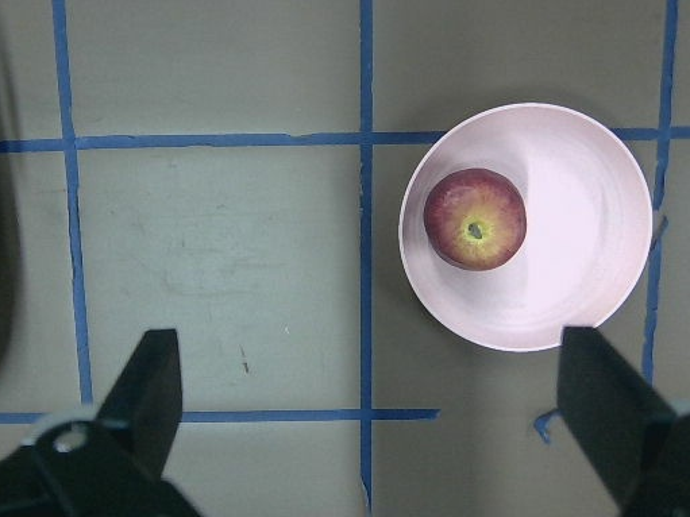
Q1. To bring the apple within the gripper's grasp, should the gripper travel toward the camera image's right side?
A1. yes

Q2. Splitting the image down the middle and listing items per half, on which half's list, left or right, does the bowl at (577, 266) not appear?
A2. left

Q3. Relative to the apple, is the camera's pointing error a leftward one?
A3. yes

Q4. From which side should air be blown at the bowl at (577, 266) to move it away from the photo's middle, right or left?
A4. left

